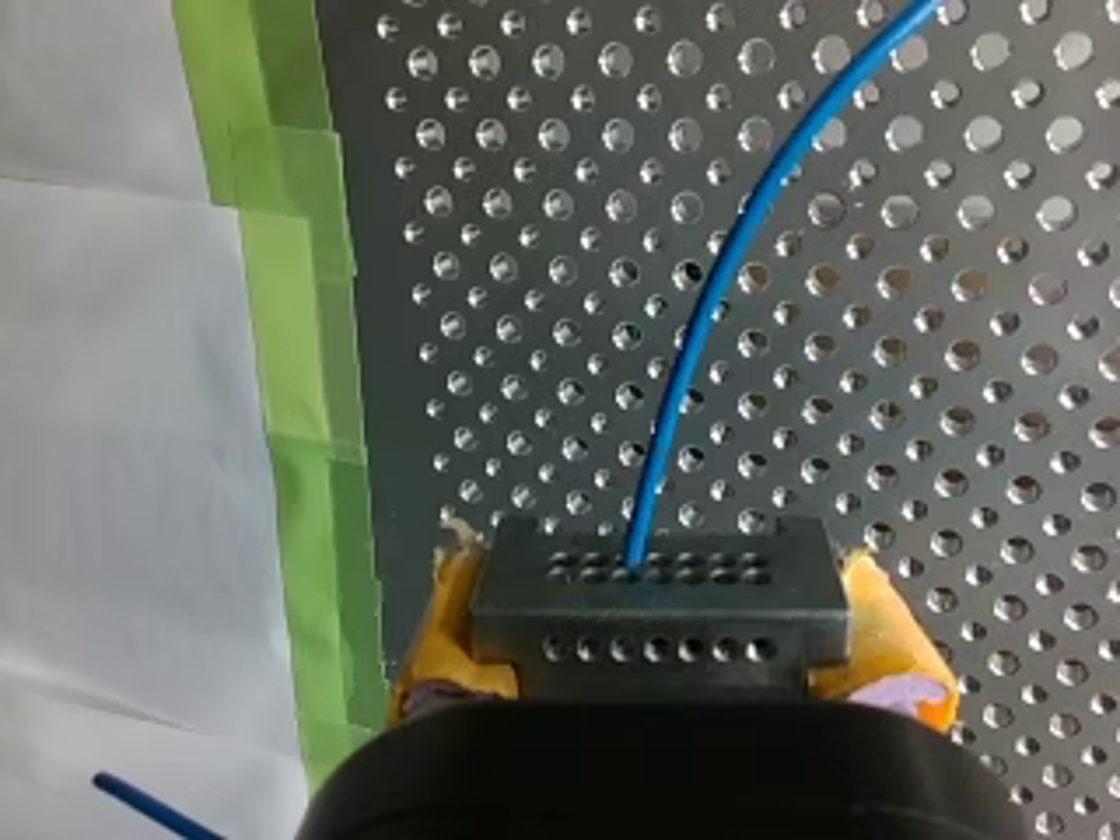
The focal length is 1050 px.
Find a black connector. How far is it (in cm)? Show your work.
Pixel: (656, 586)
Edges: (474, 609), (845, 609)
Span in the image = 845 - 474 = 371 px
True span: about 4.4 cm
Distance from the camera = focal length * true span / span in the image = 1050 * 4.4 / 371 = 12.5 cm
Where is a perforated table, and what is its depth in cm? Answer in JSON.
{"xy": [1083, 383], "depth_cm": 29.4}
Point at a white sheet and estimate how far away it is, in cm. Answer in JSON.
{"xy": [54, 435], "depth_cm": 43.2}
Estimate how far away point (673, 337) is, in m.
0.324
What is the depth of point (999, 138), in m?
0.276
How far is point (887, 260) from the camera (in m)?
0.296
